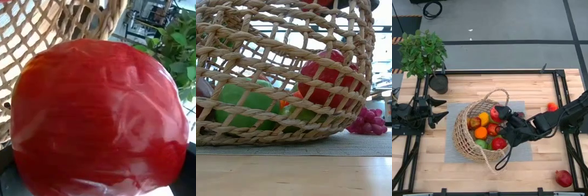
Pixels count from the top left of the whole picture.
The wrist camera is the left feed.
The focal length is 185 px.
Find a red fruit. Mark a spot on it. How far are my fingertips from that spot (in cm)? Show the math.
Where the fingertips would meet: pixel (101, 135), depth: about 10.9 cm
Red fruit: pixel (96, 119), depth: about 6.2 cm
Ahead = object depth - fingertip depth = 6.2 - 10.9 = -4.7 cm
Right of the fingertips: about -0.6 cm
Down from the fingertips: about -1.3 cm
Distance = sqrt(ahead^2 + right^2 + down^2) = sqrt((-4.7)^2 + (-0.6)^2 + (-1.3)^2) = 4.9 cm
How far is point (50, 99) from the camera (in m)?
0.07
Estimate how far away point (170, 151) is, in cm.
6.8
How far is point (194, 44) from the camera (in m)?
0.40
